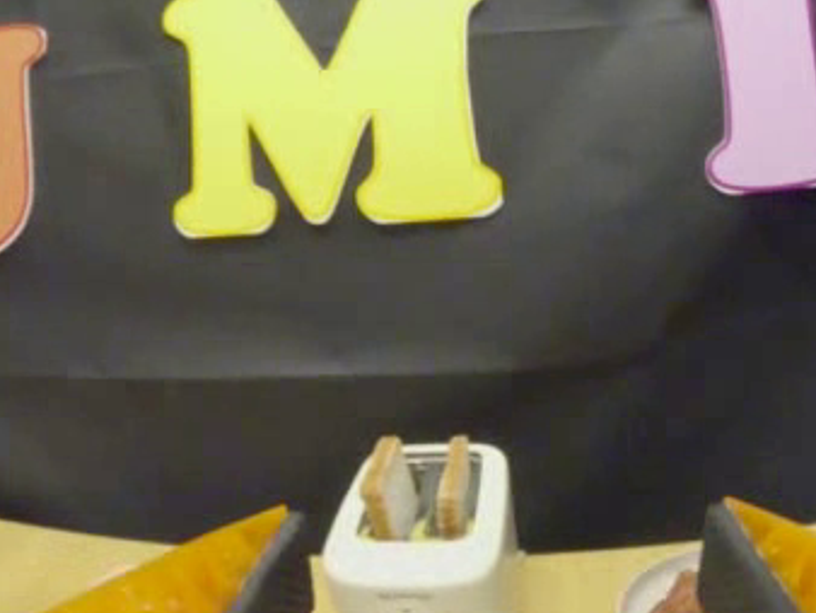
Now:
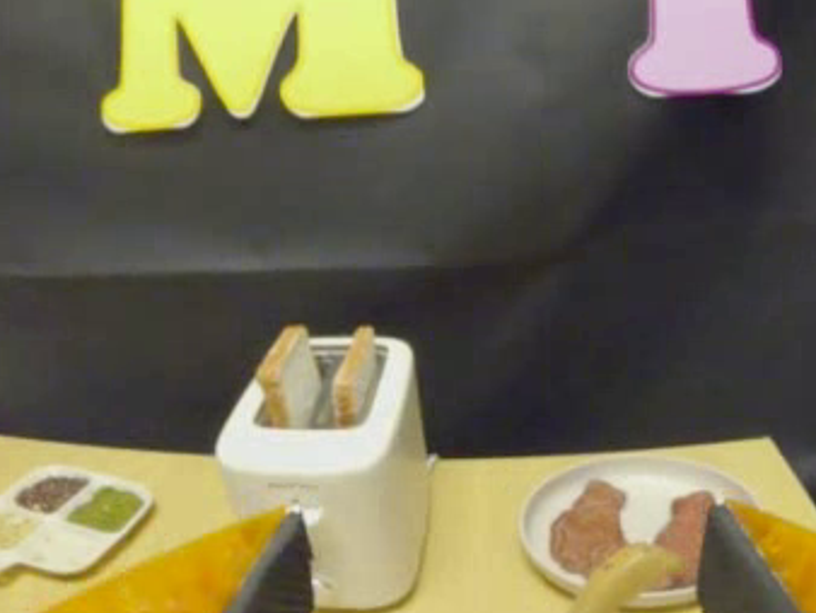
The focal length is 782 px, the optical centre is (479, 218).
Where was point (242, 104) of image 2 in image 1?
[318, 211]
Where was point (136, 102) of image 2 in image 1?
[209, 208]
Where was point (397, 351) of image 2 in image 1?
[490, 457]
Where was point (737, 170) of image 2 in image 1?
[813, 258]
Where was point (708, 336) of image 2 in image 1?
[788, 422]
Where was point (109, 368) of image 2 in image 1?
[188, 467]
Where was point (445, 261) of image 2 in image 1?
[530, 364]
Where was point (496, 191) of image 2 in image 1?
[579, 290]
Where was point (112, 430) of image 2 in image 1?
[190, 528]
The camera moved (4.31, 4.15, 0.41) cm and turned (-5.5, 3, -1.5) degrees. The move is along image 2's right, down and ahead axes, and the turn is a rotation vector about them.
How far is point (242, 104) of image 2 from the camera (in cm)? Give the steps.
In image 1: (318, 211)
Lens distortion: too large to triangulate
Depth ≈ 81.0 cm
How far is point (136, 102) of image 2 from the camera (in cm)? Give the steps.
In image 1: (209, 208)
Lens distortion: too large to triangulate
Depth ≈ 80.0 cm
